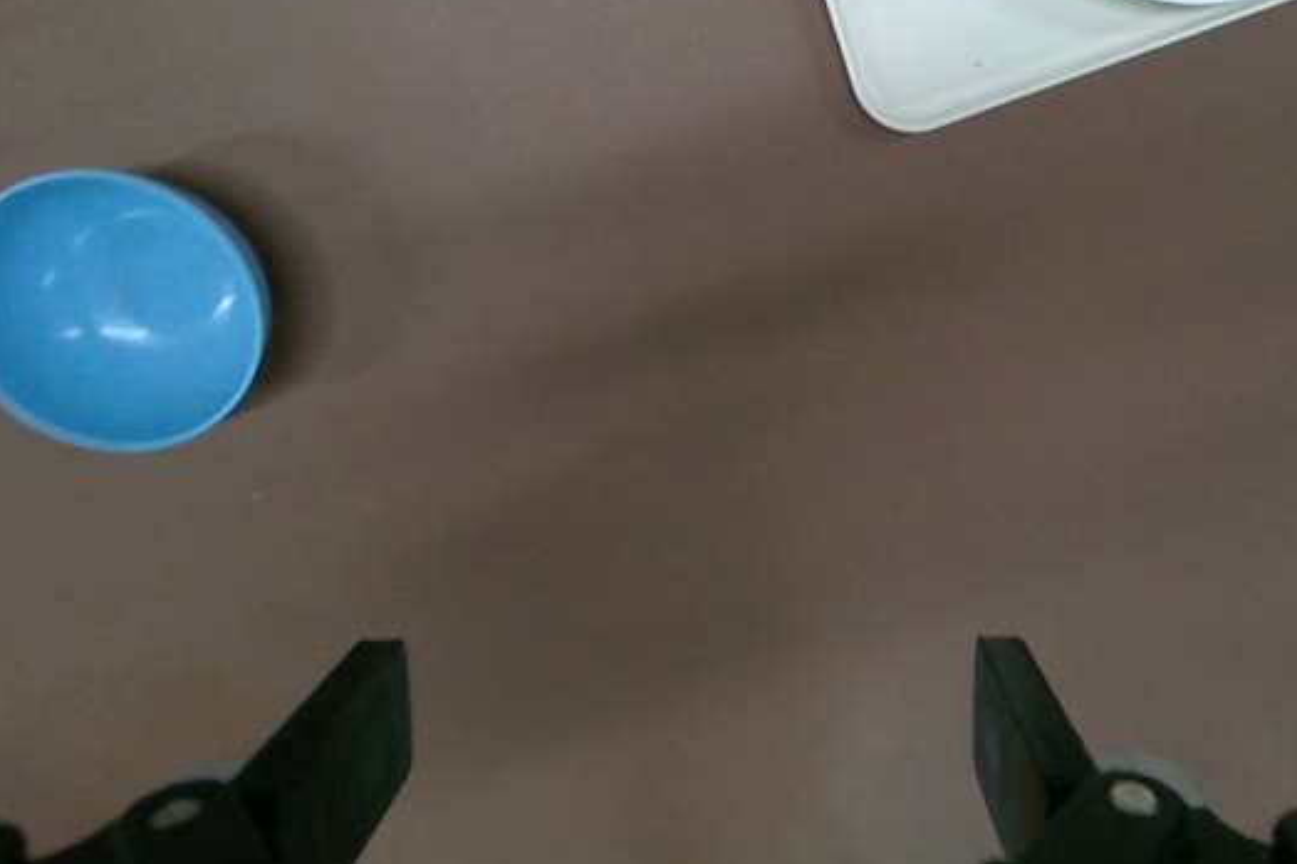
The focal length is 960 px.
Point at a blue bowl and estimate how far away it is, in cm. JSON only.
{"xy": [112, 298], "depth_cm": 47.3}
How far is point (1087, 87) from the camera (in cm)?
50.1
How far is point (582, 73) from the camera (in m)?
0.477
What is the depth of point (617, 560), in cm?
54.6
